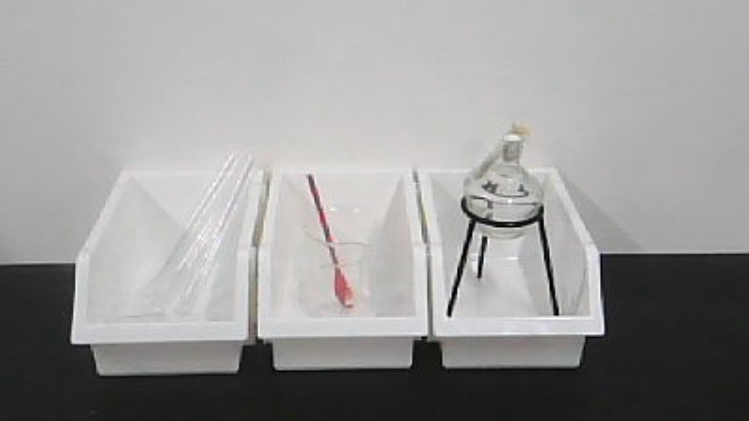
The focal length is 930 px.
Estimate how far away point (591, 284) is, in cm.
84.6
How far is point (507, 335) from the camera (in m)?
0.834
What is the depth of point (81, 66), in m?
0.955
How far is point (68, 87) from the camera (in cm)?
96.8
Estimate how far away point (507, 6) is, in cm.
94.6
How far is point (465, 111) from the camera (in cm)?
99.2
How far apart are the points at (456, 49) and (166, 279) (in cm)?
39.7
